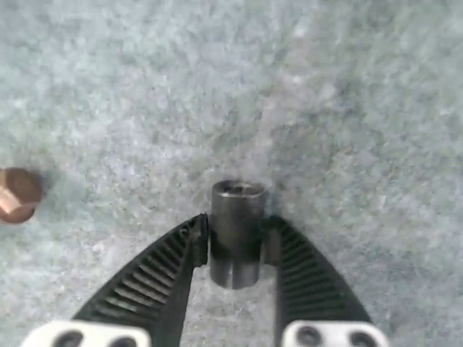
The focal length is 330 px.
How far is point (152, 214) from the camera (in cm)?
12.2
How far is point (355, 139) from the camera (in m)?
0.12
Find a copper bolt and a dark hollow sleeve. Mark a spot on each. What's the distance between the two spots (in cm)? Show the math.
Copper bolt: at (16, 194), depth: about 10.6 cm
Dark hollow sleeve: at (237, 249), depth: about 11.1 cm
Gap in the image plane: about 7.4 cm
Depth gap = 11.1 - 10.6 = 0.5 cm
Total distance = sqrt(gap in the image plane^2 + depth gap^2) = sqrt(7.4^2 + 0.5^2) = 7.4 cm
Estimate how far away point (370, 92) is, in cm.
11.1
